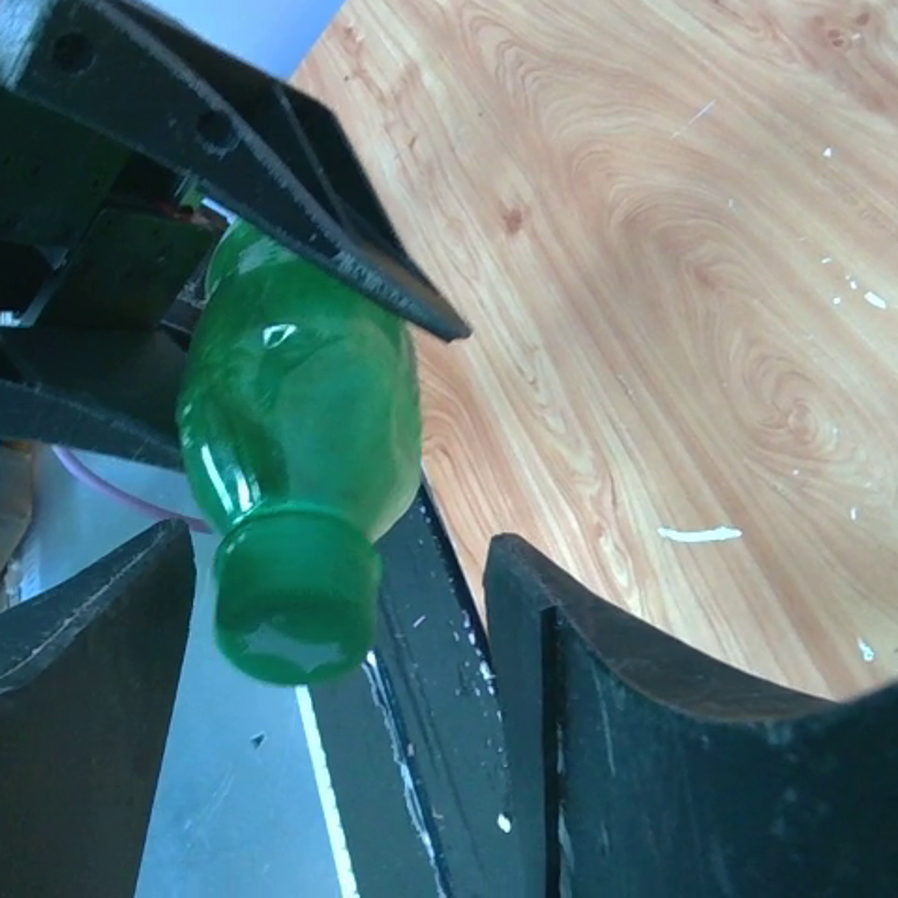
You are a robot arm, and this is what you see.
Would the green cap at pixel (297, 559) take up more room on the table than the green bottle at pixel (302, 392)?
No
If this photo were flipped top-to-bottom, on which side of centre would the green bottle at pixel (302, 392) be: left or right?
Left
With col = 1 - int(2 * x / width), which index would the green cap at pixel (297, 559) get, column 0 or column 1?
Column 1
